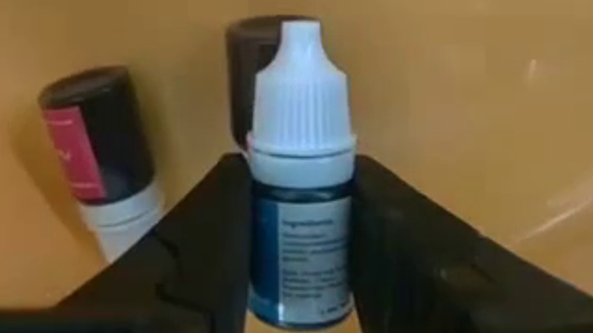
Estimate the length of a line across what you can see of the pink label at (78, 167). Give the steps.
Physical size: about 2.0 cm
Endpoints: (60, 110), (89, 199)
Size in the image = sqrt((89 - 60)^2 + (199 - 110)^2) = 94 px
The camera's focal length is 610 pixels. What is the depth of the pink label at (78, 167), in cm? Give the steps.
Distance from the camera = focal length * physical size / size in the image = 610 * 2.0 / 94 = 13.0 cm
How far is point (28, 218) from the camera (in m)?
0.15
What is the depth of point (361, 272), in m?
0.10
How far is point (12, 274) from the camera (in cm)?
15.0
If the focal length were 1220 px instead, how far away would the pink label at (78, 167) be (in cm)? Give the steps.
Distance from the camera = focal length * physical size / size in the image = 1220 * 2.0 / 94 = 26.0 cm
